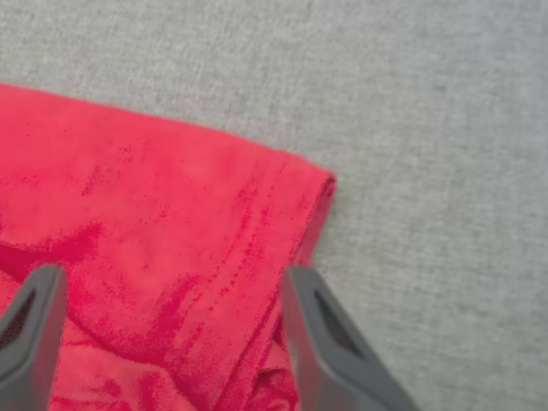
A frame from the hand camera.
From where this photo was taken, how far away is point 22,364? That's 7.4 centimeters.
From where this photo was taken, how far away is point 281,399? That's 14.3 centimeters.
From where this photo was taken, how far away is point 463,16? That's 20.2 centimeters.
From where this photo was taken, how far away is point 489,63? That's 19.4 centimeters.
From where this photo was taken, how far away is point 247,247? That's 14.9 centimeters.
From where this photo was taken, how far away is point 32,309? That's 8.4 centimeters.
